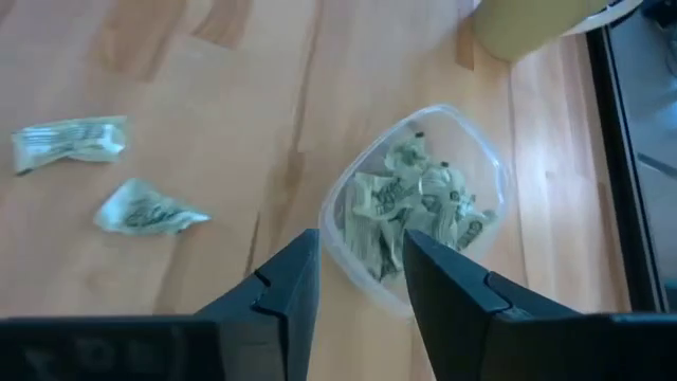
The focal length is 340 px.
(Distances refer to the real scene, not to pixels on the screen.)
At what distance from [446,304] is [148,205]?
0.180m

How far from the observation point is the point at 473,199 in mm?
276

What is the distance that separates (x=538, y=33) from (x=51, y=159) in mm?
403

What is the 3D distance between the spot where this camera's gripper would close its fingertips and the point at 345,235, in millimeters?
110

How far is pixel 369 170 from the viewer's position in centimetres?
23.2

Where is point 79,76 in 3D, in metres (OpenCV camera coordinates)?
(-0.158, -0.069, 0.211)

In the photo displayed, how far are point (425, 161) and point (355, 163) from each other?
82 mm

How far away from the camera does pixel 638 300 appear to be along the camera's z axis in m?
0.322

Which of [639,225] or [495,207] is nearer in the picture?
[495,207]

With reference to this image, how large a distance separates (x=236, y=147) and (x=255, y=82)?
0.055 metres

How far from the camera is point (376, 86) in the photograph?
11.58 inches

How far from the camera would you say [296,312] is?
6.6 cm

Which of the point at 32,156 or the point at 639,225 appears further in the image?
the point at 639,225

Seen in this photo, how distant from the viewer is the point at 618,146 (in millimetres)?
375

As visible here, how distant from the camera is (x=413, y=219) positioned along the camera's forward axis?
0.229 meters

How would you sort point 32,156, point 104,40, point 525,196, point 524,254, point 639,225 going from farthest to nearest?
point 639,225 → point 525,196 → point 524,254 → point 104,40 → point 32,156

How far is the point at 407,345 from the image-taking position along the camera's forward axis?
0.771ft

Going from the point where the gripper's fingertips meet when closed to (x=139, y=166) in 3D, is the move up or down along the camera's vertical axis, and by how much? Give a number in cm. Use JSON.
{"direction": "up", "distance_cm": 3.2}

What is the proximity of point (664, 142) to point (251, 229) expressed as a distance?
2.753 meters

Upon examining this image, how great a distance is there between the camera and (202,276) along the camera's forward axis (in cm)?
20.3

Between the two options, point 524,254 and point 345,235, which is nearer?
point 345,235

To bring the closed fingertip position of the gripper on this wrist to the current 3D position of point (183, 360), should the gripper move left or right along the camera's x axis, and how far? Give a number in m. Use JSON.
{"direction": "left", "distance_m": 0.026}

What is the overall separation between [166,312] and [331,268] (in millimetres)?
101

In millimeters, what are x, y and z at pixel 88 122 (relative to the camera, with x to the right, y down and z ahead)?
(-145, -39, 200)

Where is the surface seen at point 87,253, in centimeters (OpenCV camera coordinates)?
(-13.5, 3.5, 18.5)

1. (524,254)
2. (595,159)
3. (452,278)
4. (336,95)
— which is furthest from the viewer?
(595,159)

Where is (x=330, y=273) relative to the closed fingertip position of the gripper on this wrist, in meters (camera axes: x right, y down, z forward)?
(-0.014, 0.038, 0.122)
